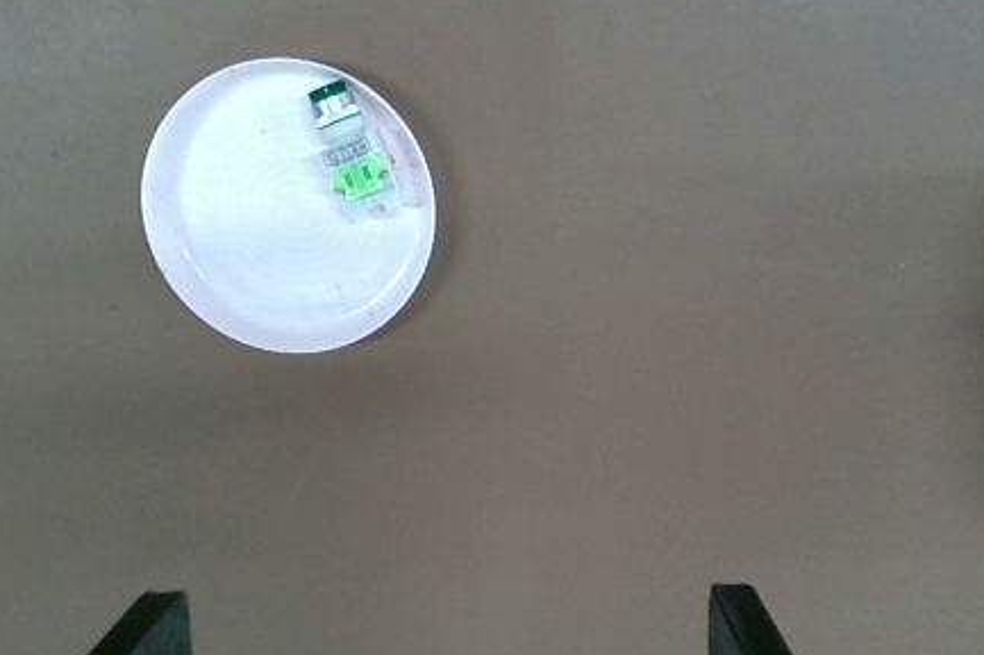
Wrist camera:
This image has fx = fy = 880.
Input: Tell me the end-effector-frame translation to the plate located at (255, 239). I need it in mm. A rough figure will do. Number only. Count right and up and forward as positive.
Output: (-156, 48, 409)
